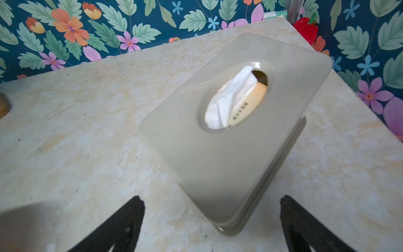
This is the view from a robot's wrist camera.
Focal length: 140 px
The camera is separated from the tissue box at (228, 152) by 111 mm.
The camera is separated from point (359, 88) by 275 mm.
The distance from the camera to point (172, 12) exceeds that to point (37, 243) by 186 mm.
